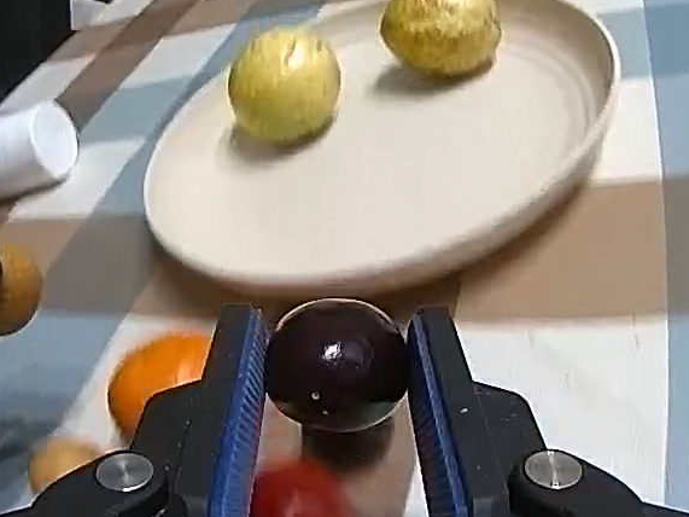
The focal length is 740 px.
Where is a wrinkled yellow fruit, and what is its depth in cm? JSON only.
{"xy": [442, 21], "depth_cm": 30.8}
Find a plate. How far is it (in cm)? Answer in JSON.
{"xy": [428, 173], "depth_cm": 28.5}
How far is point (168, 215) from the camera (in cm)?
29.0
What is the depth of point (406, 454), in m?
0.190
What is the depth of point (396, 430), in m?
0.198
